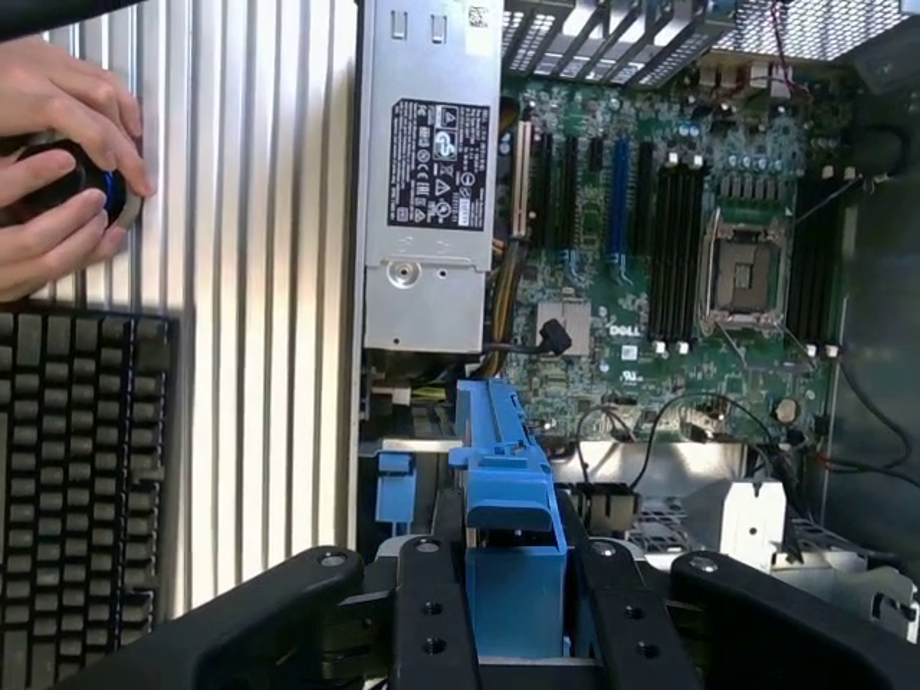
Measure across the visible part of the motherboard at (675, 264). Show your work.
Physical size ≈ 25.4 cm
Endpoints: (675, 396), (677, 87)
Size in pixels = √((677 − 675)² + (396 − 87)²) = 309 px
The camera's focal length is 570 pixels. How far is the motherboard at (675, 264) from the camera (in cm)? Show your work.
Depth = focal length × physical size ÷ size in pixels = 570 × 25.4 ÷ 309 = 46.9 cm
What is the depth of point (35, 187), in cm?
37.5
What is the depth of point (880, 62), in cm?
40.1
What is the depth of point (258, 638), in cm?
8.5
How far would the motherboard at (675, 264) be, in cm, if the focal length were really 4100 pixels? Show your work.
Depth = focal length × physical size ÷ size in pixels = 4100 × 25.4 ÷ 309 = 337.0 cm
